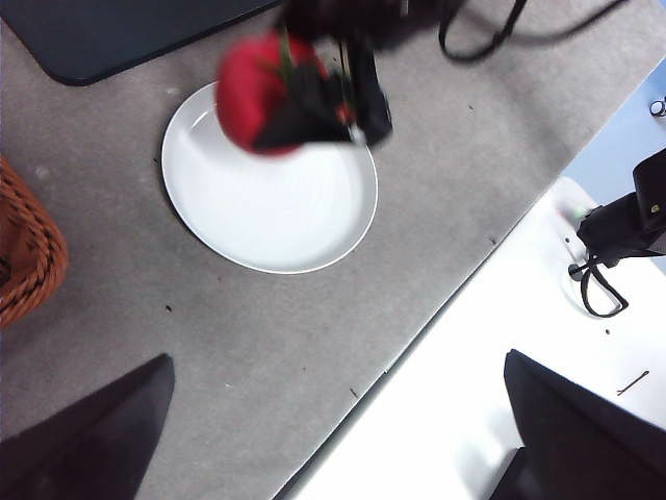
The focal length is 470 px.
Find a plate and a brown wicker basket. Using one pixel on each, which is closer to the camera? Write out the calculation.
Plate: pixel (289, 214), depth ≈ 40.9 cm
Brown wicker basket: pixel (33, 249), depth ≈ 27.9 cm
Depths: 27.9 < 40.9
Answer: brown wicker basket
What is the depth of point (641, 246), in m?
0.465
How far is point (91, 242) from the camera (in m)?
0.347
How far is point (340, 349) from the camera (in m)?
0.391
